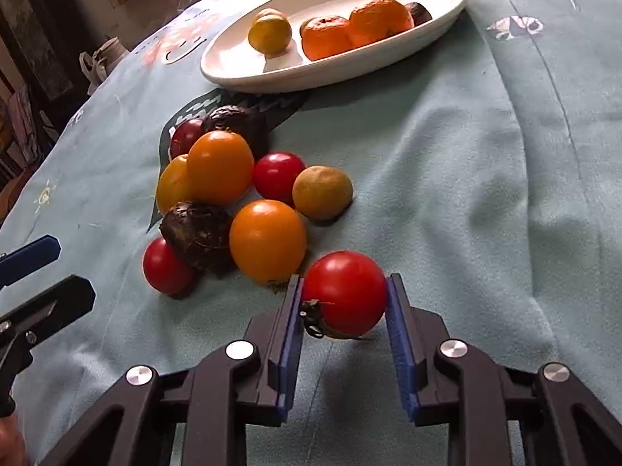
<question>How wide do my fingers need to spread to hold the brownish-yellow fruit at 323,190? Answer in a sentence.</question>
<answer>I'd estimate 2.9 cm.</answer>
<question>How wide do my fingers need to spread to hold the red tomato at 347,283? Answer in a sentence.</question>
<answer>I'd estimate 2.9 cm.</answer>
